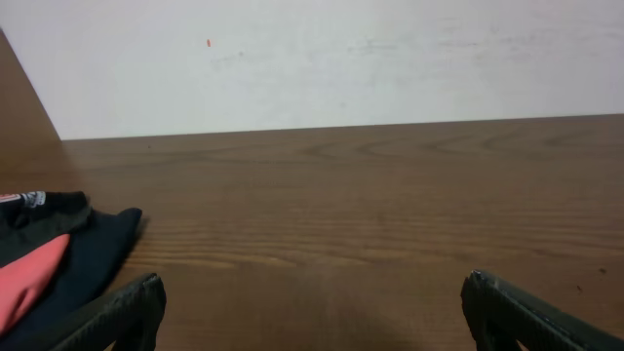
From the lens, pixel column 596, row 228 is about 13.4 inches away.
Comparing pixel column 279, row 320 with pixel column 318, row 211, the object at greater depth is pixel column 318, row 211.
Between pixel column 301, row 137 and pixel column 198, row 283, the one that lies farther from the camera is pixel column 301, row 137.
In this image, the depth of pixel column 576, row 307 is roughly 10.4 inches.
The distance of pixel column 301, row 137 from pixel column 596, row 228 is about 17.0 inches.
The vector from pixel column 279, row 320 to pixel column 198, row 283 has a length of 3.7 inches.
